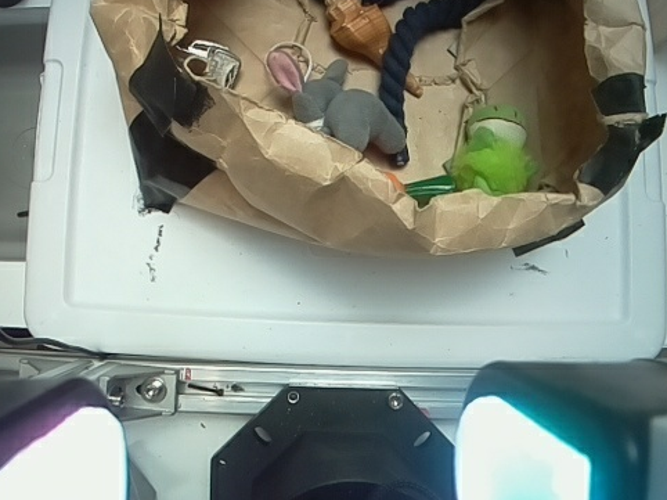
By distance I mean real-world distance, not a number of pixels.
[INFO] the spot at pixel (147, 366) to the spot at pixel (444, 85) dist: 28 centimeters
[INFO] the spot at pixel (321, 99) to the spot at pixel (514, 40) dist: 15 centimeters
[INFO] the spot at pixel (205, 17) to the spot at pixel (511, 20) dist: 21 centimeters
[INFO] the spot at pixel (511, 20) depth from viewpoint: 31 centimeters
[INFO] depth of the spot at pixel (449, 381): 32 centimeters
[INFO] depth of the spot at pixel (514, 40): 31 centimeters
